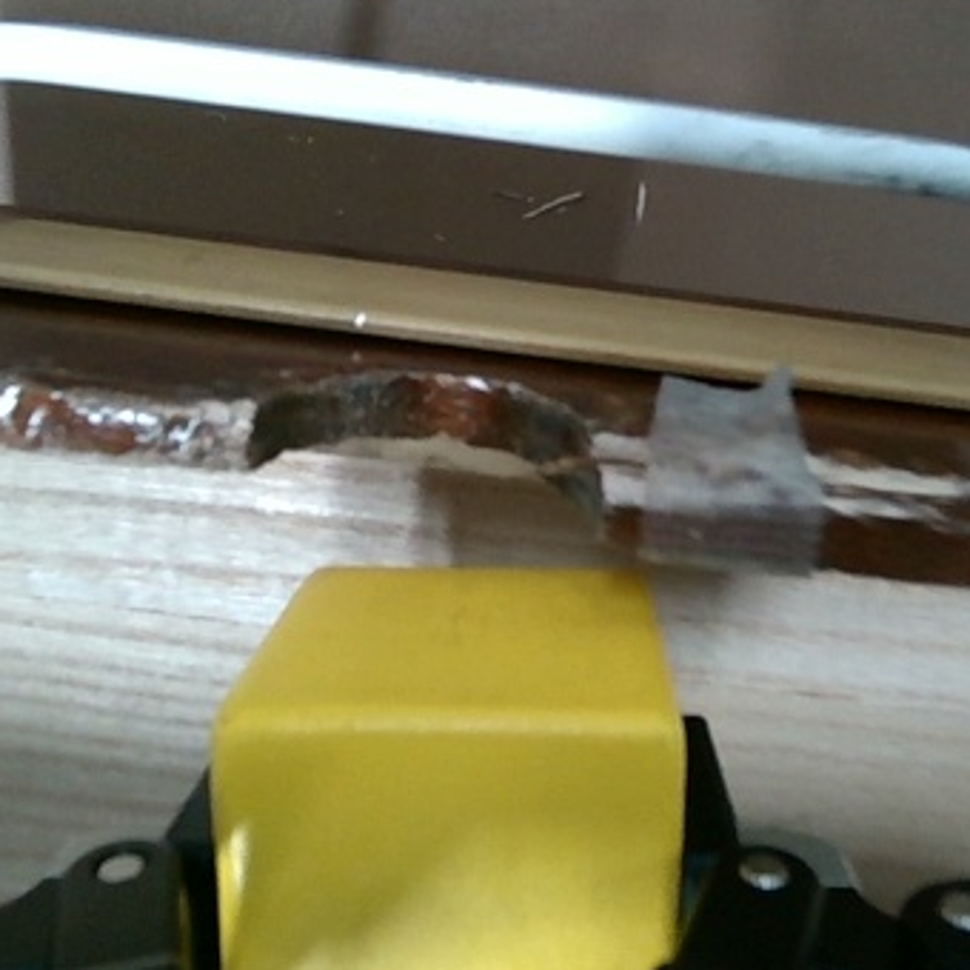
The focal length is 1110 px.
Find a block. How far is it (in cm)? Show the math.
Location: (446, 780)
Endpoints: (212, 811), (683, 811)
Span in pixels = 683 − 212 = 471 px
Actual span ≈ 5.0 cm
Depth = focal length × actual span / span in pixels = 1110 × 5.0 / 471 = 11.8 cm
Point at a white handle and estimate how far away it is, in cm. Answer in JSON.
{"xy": [489, 112], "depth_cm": 14.5}
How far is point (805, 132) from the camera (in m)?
0.14
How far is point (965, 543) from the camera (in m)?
0.12
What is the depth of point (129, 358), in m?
0.13
